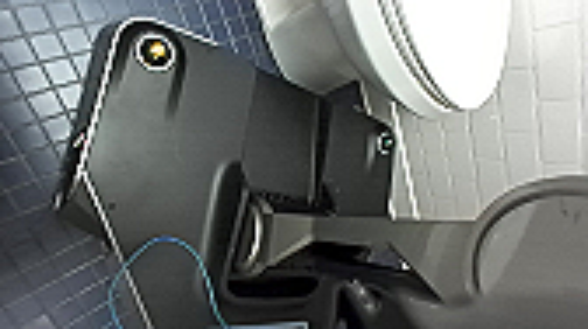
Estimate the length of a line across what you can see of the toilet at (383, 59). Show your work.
Real size ≈ 52.4 cm
Edge pixels: (278, 59), (502, 59)
Size in the image = 502 − 278 = 224 px
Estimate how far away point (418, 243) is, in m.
0.294
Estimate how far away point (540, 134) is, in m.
0.734
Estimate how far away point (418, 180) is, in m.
1.087
